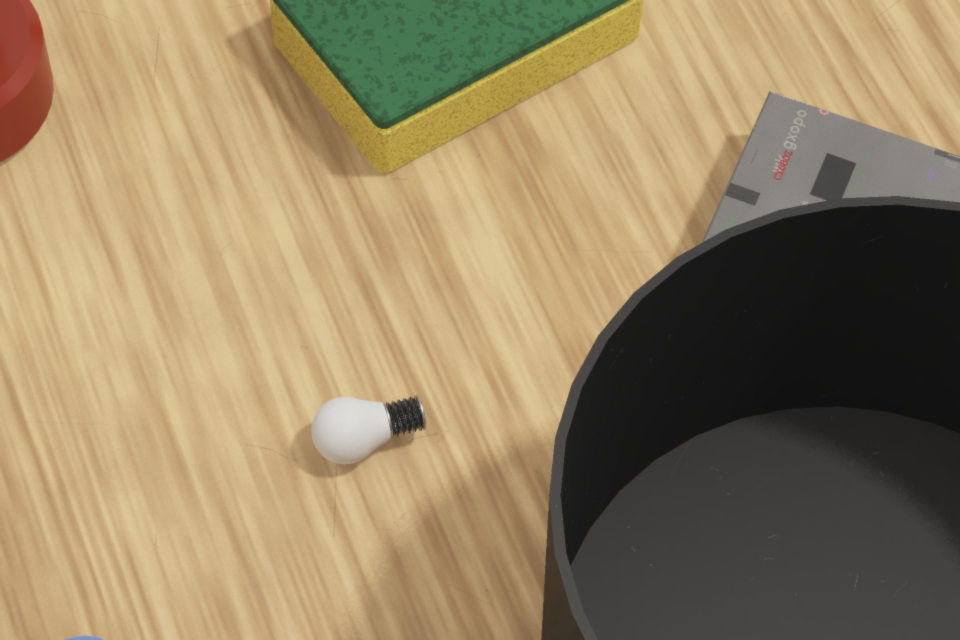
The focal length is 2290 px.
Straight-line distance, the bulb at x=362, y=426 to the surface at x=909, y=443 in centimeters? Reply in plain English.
A straight line from the bulb at x=362, y=426 to the surface at x=909, y=443 would be 17.7 centimetres long.

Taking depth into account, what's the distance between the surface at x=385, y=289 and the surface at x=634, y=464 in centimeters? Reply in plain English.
The actual distance between the surface at x=385, y=289 and the surface at x=634, y=464 is close to 11.0 centimetres.

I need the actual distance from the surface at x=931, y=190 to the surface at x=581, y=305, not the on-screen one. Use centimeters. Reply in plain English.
Measured in 3D, the distance from the surface at x=931, y=190 to the surface at x=581, y=305 is 12.4 centimetres.

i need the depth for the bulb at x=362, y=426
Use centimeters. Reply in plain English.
The estimated depth of the bulb at x=362, y=426 from the camera is 72.4 centimetres.

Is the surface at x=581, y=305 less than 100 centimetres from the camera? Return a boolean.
True

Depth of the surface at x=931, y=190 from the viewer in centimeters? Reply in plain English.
In camera coordinates, the surface at x=931, y=190 has a depth of 77.0 centimetres.

